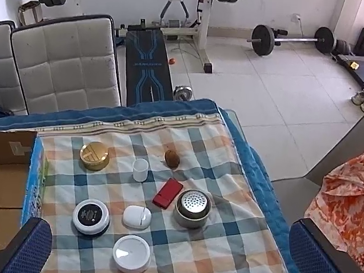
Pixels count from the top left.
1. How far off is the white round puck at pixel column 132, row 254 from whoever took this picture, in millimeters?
Around 488 millimeters.
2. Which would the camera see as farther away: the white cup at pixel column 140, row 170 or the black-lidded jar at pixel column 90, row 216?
The white cup is further away.
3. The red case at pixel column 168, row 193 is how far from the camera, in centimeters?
The red case at pixel column 168, row 193 sits about 61.1 centimeters away.
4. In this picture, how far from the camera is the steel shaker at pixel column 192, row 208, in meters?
It's 0.538 meters away.
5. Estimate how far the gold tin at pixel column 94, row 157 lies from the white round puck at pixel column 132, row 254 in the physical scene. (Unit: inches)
Around 9.8 inches, point to point.
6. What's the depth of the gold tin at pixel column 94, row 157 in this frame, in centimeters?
64.0 centimeters, roughly.
